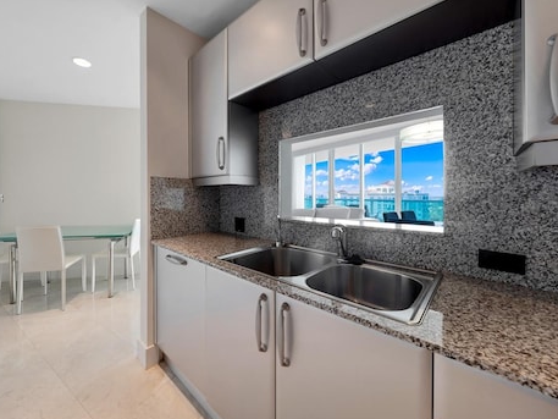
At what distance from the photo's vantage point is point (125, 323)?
230cm

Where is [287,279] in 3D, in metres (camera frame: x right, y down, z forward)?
(0.02, 0.27, 1.09)

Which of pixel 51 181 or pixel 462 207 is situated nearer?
pixel 462 207

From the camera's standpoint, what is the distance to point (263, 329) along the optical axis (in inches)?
41.2

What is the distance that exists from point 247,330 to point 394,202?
1.03 metres

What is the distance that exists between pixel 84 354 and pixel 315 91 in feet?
7.99

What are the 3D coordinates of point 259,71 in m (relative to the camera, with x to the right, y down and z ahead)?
(-0.12, -0.76, 1.43)

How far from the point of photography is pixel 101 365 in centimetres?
170

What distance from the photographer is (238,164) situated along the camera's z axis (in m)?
1.75

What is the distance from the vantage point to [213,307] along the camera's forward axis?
1.27 m

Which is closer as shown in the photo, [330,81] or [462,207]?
[462,207]

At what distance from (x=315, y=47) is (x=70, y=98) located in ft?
11.7

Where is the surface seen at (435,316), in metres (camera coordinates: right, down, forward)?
(0.41, 0.29, 0.81)

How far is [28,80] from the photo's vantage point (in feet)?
8.16

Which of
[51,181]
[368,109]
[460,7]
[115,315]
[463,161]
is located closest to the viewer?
[460,7]

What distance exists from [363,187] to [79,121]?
3.84m

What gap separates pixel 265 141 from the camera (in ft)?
6.18

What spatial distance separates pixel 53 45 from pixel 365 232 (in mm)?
2873

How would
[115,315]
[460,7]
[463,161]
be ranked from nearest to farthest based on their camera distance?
1. [460,7]
2. [463,161]
3. [115,315]

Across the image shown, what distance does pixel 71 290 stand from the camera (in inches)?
118

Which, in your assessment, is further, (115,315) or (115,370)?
(115,315)

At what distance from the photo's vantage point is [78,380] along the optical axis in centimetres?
154

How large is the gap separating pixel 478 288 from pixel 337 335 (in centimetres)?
56
